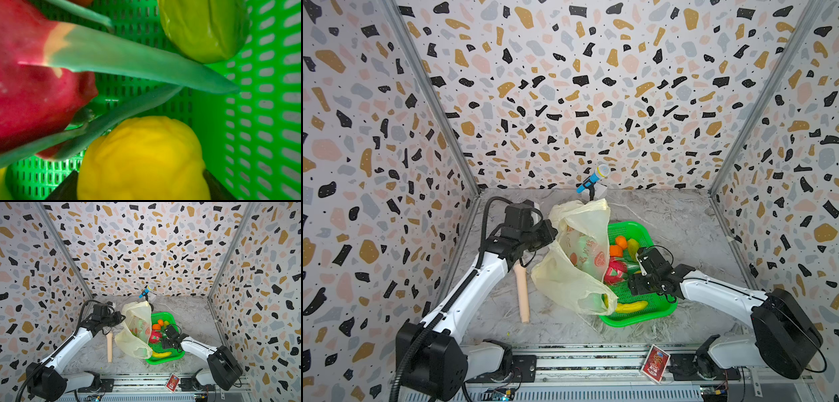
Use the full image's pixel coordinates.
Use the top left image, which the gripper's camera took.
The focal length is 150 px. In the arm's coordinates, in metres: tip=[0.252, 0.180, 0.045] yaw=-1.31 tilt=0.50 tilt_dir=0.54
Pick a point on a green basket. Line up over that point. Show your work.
Green basket: pixel (289, 100)
Spot straight below the gripper: (138, 177)
Gap right in the image ≈ 0.066 m
Gap up in the image ≈ 0.048 m
Image right, in the arm's axes = (cos(yaw), sin(yaw)) = (cos(-1.31), sin(-1.31)) = (0.258, -0.966)
Image up, in the arm's axes = (-sin(yaw), cos(yaw)) = (0.966, 0.258)
Move = gap right · image right + gap up · image up = 0.066 · (0.258, -0.966) + 0.048 · (0.966, 0.258) = (0.063, -0.051) m
New position = tip + move = (0.252, 0.180) + (0.063, -0.051) = (0.315, 0.129) m
Distance to move = √(0.063² + (-0.051)²) = 0.081 m
Lined up before the move (within 0.02 m)? 0.081 ≥ 0.02, so no
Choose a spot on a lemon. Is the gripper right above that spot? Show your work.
Lemon: pixel (142, 152)
Spot straight below the gripper: (138, 177)
Gap right in the image ≈ 0.005 m
Gap up in the image ≈ 0.022 m
Image right, in the arm's axes = (cos(yaw), sin(yaw)) = (cos(-1.31), sin(-1.31)) = (0.258, -0.966)
Image up, in the arm's axes = (-sin(yaw), cos(yaw)) = (0.966, 0.258)
Move = gap right · image right + gap up · image up = 0.005 · (0.258, -0.966) + 0.022 · (0.966, 0.258) = (0.023, 0.001) m
New position = tip + move = (0.252, 0.180) + (0.023, 0.001) = (0.275, 0.181) m
Distance to move = √(0.023² + 0.001²) = 0.023 m
Lined up (within 0.02 m)? 0.023 ≥ 0.02, so no
